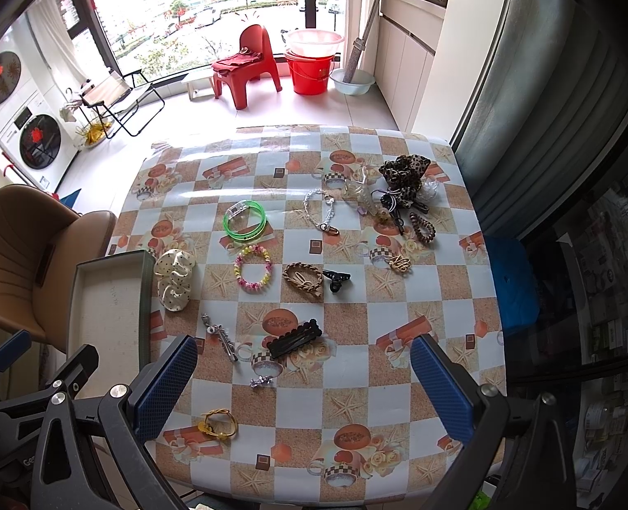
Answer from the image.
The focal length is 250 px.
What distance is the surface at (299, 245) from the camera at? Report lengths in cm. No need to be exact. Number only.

42

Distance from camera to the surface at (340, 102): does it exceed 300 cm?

no

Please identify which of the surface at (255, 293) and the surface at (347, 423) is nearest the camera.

surface at (347, 423)

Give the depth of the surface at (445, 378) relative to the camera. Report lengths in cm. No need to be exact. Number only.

8

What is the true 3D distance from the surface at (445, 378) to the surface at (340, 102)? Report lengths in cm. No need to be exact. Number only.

181

